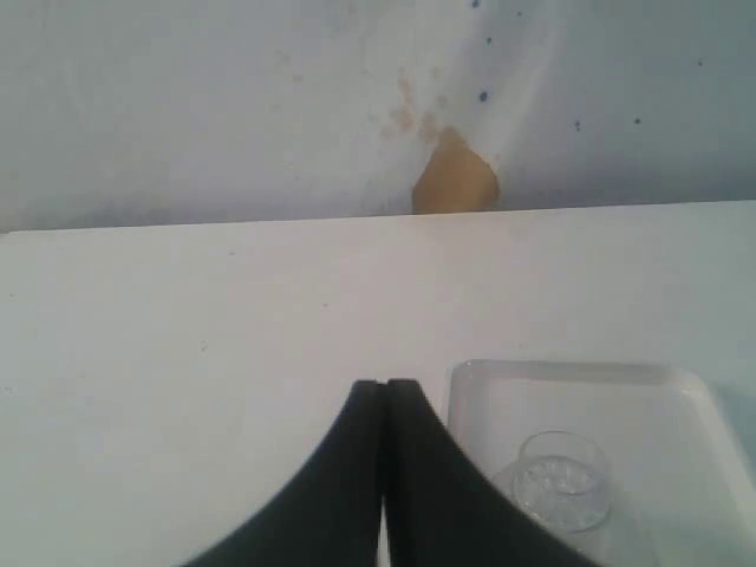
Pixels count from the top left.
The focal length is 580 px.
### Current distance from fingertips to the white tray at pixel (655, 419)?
12.7 inches

